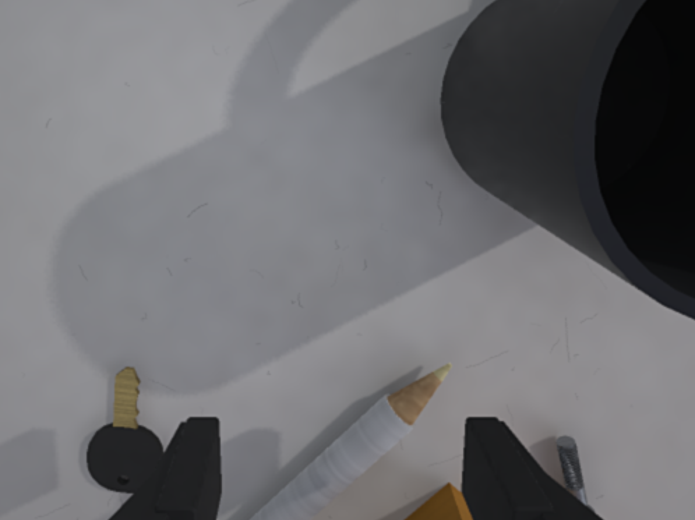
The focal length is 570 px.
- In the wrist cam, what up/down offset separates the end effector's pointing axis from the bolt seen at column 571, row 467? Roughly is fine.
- 3 centimetres down
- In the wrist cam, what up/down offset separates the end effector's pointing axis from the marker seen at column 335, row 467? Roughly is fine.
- 3 centimetres down
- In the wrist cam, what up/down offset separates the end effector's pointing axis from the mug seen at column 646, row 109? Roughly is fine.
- 8 centimetres up
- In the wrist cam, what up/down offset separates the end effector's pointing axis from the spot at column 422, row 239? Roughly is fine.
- 4 centimetres up
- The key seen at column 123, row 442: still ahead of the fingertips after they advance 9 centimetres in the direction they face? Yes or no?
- No
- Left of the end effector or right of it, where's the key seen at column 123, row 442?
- Left
